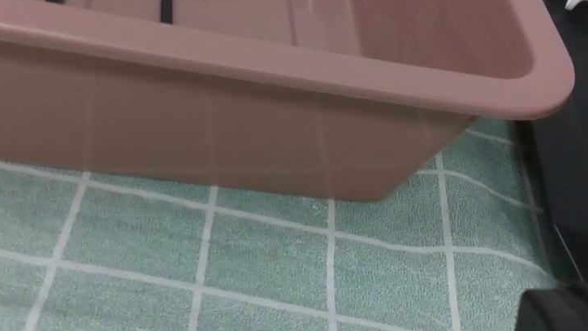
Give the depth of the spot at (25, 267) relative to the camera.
23.7 cm or so.

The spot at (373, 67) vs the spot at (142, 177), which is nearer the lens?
Going with the spot at (373, 67).

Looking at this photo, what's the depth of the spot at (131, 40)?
Depth: 19.1 cm.

